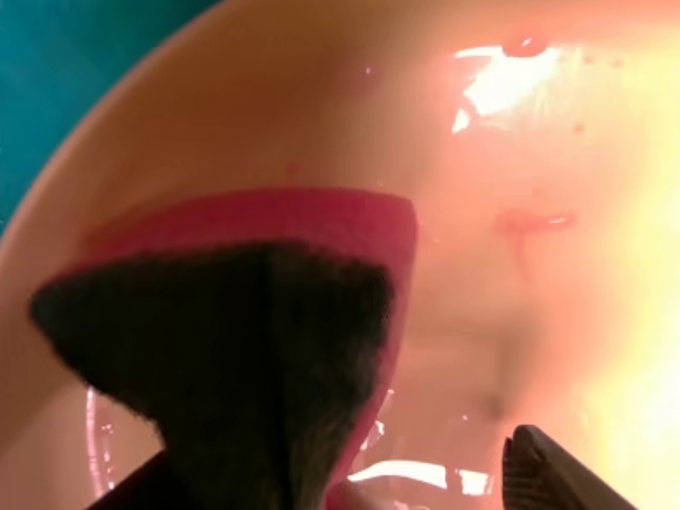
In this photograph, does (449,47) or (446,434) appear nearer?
(449,47)

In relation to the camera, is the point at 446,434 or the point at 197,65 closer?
the point at 197,65

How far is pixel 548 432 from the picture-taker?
0.11m

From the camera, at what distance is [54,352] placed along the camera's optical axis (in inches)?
3.82

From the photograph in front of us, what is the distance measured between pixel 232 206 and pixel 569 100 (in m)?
0.06

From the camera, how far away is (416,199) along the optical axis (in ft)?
0.30

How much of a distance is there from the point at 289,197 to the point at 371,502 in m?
0.06

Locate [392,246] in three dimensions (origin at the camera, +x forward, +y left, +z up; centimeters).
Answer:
(9.2, -0.9, 0.1)

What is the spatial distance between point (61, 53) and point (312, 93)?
0.04 meters

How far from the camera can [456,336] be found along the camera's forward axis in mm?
99

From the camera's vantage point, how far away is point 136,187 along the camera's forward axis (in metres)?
0.09

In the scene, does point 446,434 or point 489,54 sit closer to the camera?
point 489,54

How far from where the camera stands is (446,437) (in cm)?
10.4

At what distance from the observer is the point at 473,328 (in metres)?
0.10

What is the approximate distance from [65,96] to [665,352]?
11.2 centimetres

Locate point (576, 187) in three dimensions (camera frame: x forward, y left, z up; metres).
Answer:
(0.092, -0.039, 0.011)

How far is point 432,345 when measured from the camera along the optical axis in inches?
3.89

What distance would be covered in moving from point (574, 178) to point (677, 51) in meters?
0.03

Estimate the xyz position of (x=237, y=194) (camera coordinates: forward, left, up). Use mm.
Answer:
(91, 16, 10)

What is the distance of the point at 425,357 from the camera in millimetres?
99
